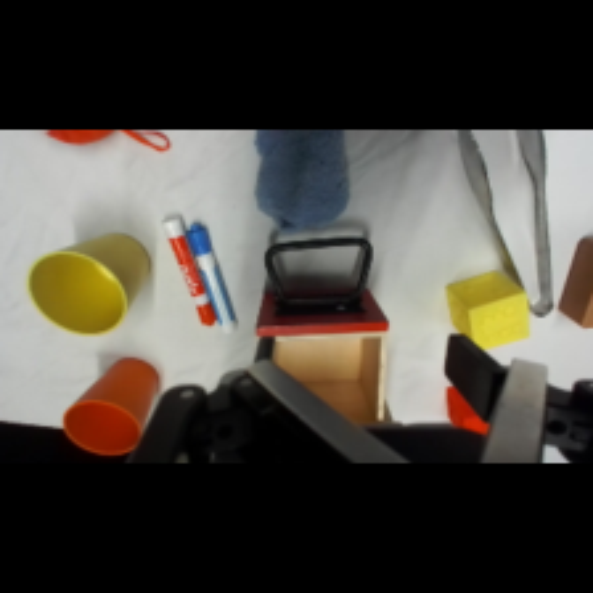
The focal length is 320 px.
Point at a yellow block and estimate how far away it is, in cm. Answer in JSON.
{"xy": [491, 311], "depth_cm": 31.9}
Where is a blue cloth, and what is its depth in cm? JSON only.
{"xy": [303, 173], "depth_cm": 25.7}
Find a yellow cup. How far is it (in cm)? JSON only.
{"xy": [88, 287], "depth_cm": 32.6}
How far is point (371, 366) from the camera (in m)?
0.340
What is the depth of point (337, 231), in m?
0.331
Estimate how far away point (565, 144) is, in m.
0.298
